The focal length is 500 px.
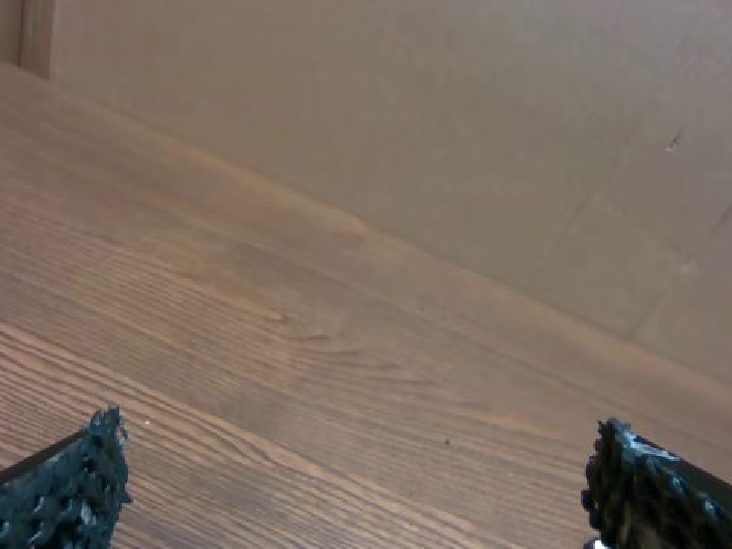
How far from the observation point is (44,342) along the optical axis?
11.66 inches

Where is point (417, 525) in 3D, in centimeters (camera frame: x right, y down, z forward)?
(3.0, 14.6, 28.7)

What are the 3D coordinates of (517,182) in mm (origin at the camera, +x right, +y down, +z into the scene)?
(176, -107, 574)

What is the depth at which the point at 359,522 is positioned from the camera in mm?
276

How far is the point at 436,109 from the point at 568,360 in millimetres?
309

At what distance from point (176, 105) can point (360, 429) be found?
0.470 m

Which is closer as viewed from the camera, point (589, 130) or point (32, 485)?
point (32, 485)

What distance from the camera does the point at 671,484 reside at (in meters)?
0.074

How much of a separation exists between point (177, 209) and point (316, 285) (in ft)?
0.519

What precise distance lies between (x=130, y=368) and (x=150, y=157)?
0.323m

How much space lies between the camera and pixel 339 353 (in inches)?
15.49

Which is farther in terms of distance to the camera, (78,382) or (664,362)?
(664,362)

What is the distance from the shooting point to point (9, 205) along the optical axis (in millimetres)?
392

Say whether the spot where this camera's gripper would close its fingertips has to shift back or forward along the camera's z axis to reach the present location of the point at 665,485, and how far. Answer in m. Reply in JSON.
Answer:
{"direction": "back", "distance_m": 0.020}

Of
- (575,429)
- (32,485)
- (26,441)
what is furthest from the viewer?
(575,429)

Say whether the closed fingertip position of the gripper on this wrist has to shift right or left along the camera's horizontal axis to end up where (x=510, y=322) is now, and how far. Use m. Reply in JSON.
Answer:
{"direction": "right", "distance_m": 0.160}

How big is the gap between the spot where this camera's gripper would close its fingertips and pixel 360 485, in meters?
0.221

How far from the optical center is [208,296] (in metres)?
0.389

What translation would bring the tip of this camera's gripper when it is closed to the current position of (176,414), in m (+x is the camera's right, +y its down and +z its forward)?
(-0.110, 0.048, 0.195)

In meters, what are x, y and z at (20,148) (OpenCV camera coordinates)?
(-0.329, -0.120, 0.466)

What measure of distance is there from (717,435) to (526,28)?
1.523ft

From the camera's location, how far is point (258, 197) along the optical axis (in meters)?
0.568

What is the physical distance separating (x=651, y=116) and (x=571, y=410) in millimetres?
323

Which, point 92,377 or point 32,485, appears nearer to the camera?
point 32,485

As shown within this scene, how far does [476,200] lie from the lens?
0.591 m

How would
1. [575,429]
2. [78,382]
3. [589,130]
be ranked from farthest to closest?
[589,130]
[575,429]
[78,382]

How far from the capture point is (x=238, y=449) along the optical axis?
0.286 meters
